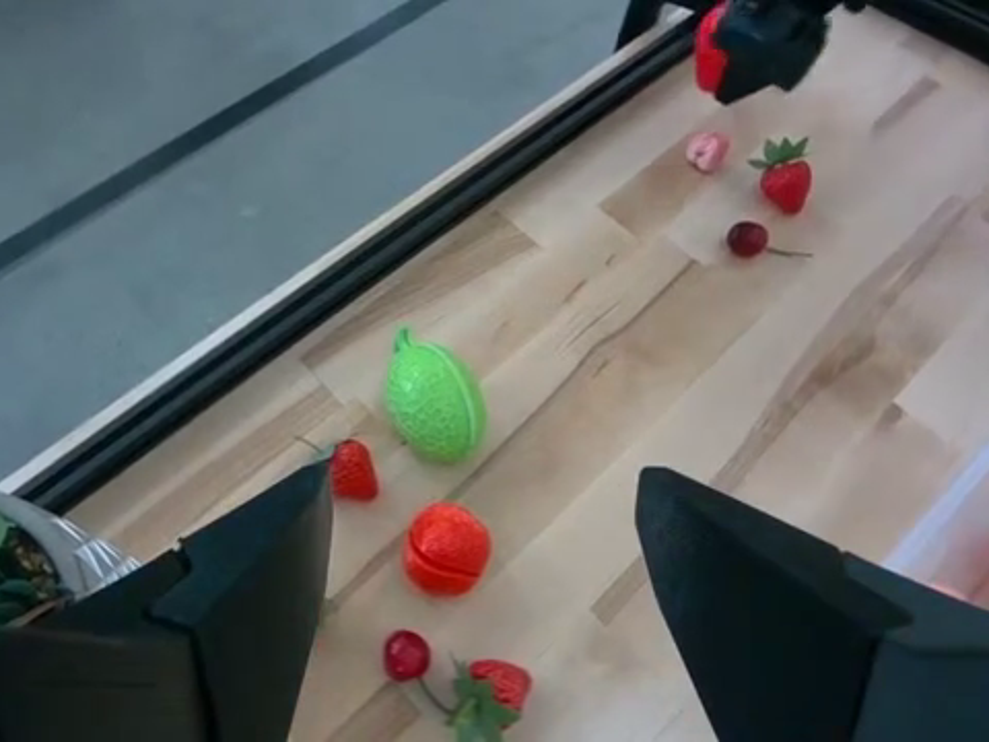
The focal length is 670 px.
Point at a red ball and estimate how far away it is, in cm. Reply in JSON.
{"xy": [446, 551], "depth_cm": 31.7}
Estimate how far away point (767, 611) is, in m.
0.072
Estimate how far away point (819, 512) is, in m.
0.362
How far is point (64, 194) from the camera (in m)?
1.593
